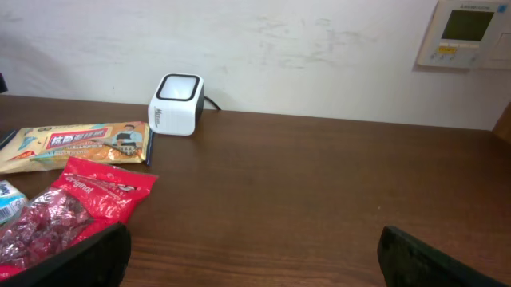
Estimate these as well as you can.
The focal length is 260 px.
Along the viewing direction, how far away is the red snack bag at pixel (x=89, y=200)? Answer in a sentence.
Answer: The red snack bag appears at a camera distance of 0.278 meters.
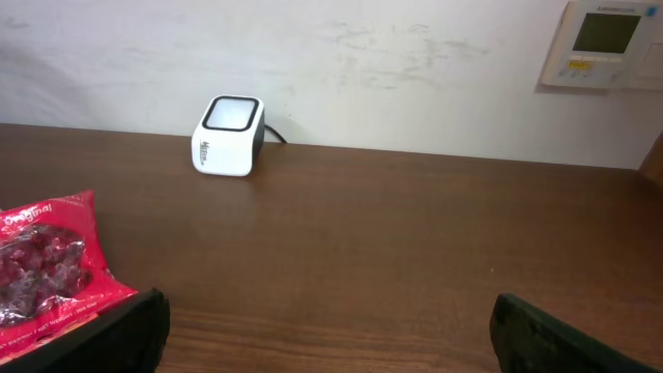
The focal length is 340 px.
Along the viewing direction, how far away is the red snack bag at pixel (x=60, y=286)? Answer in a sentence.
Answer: The red snack bag appears at a camera distance of 0.255 meters.
